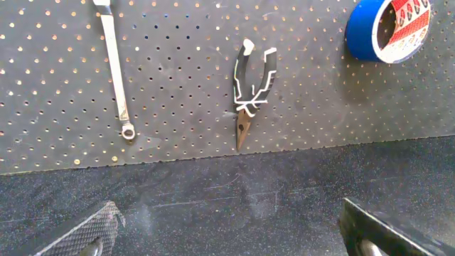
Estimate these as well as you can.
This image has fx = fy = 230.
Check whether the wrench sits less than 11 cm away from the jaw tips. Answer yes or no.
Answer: no
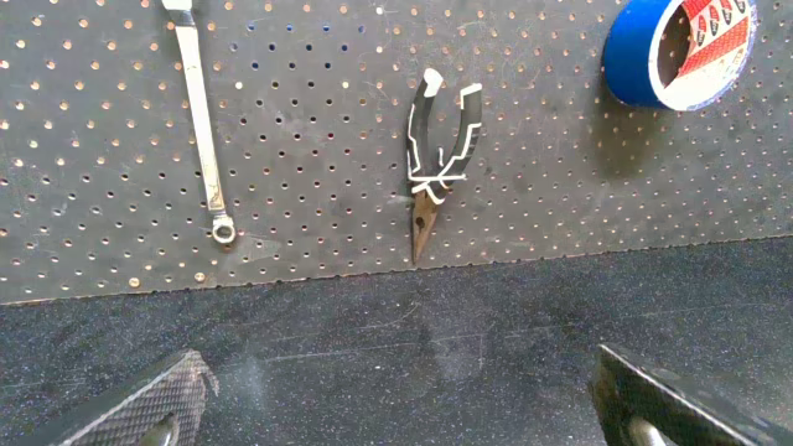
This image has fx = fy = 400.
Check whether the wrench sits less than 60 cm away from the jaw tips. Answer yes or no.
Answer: yes
